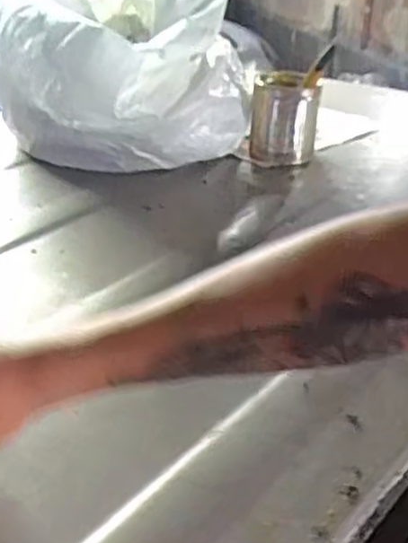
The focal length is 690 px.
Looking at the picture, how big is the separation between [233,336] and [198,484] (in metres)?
0.17

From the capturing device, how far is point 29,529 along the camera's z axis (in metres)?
0.45

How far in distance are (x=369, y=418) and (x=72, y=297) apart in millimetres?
307

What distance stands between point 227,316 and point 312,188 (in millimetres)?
590

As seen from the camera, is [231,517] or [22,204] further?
[22,204]

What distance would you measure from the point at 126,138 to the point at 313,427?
473 millimetres

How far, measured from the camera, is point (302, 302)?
0.35m

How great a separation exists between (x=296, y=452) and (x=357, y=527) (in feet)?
0.23

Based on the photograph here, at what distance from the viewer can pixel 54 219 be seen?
83.0cm

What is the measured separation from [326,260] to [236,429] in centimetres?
22.4

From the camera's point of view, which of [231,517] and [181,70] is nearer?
[231,517]

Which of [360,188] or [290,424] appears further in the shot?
[360,188]

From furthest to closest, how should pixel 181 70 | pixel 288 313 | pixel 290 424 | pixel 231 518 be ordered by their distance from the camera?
pixel 181 70 > pixel 290 424 > pixel 231 518 > pixel 288 313

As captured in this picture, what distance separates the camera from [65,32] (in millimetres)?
810

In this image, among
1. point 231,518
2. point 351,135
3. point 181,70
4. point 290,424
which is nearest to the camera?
point 231,518

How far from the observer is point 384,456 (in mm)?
543

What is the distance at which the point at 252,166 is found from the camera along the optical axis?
3.151ft

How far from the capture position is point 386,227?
0.36 metres

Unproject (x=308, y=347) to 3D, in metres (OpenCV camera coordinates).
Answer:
(0.055, 0.040, 0.363)

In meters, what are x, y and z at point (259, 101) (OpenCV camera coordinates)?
(0.079, -0.243, 0.992)

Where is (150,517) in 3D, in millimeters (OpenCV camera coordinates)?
(-36, 167, 463)

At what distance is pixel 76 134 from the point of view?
87.2cm

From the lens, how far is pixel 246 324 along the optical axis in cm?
36.0
